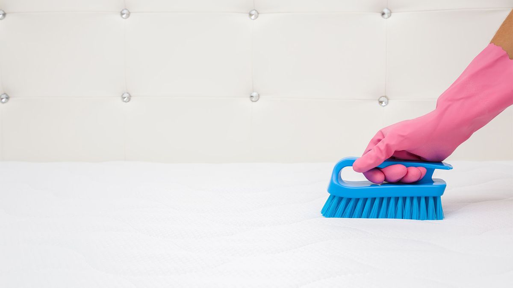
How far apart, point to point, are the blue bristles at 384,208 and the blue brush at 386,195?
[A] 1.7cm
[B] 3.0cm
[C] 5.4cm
A

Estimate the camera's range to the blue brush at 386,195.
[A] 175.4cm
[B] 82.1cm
B

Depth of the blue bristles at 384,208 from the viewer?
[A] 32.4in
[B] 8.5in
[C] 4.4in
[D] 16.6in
A

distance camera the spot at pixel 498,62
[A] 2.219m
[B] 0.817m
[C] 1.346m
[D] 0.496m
B

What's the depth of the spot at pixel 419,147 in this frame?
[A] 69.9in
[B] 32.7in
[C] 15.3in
B

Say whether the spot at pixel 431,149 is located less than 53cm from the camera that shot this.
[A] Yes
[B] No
B

